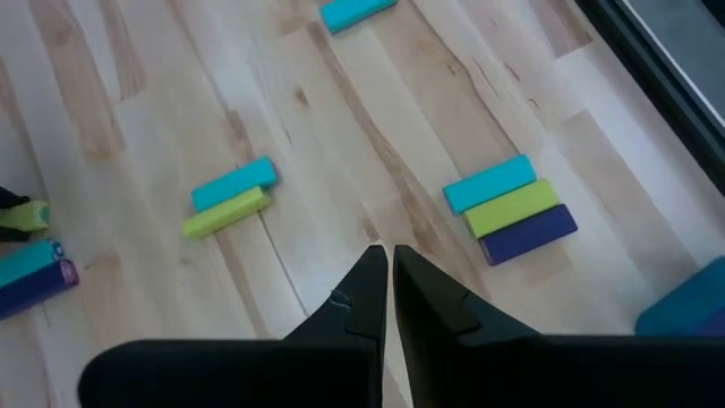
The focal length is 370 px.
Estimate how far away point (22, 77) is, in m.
0.379
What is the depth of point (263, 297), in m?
0.318
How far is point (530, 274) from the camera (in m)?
0.307
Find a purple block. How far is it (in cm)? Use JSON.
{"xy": [545, 227], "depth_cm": 30.0}
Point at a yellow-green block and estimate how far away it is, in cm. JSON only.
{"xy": [529, 200], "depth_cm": 30.5}
